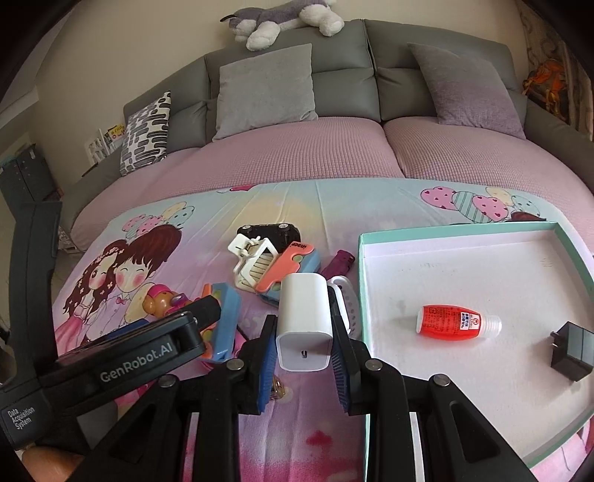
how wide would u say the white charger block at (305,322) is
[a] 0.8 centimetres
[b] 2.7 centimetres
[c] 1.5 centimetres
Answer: [b]
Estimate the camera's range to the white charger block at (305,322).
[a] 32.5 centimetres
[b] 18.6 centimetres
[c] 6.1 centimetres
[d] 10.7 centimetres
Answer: [d]
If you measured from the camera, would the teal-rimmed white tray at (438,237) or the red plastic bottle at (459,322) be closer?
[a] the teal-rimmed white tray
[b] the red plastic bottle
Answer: [b]
